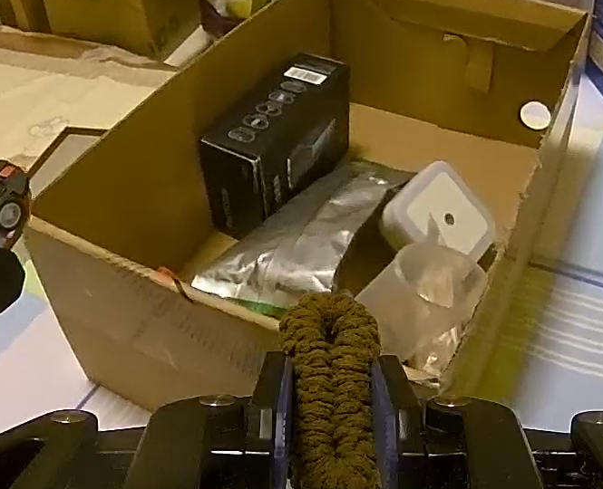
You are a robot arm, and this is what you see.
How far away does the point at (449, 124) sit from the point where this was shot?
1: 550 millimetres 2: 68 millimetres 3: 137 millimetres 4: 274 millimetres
1
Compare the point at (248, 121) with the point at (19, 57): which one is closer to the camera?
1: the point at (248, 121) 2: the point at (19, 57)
1
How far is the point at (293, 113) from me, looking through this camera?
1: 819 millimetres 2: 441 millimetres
2
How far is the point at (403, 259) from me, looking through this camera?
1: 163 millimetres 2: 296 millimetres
2
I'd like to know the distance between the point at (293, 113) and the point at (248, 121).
30 millimetres
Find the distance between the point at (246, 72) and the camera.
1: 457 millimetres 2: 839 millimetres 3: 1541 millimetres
1
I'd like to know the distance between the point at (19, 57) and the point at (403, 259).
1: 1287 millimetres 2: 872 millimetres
1
